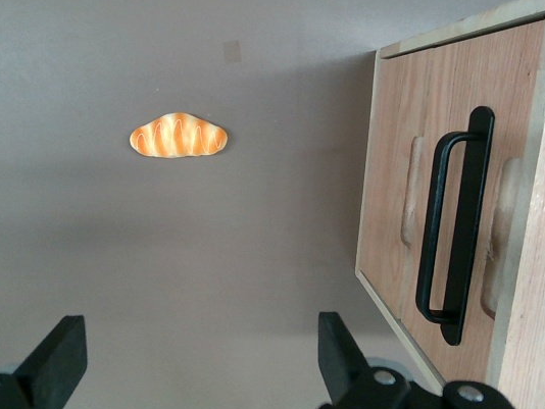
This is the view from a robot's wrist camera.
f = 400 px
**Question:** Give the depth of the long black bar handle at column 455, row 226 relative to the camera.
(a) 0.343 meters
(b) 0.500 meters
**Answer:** (a) 0.343 meters

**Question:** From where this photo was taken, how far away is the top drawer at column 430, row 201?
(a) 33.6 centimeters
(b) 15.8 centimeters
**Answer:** (a) 33.6 centimeters

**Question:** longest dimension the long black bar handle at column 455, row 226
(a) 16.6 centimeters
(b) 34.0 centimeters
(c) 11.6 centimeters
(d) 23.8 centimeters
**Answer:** (a) 16.6 centimeters

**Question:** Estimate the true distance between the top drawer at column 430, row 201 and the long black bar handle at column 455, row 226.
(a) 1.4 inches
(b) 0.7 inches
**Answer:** (a) 1.4 inches

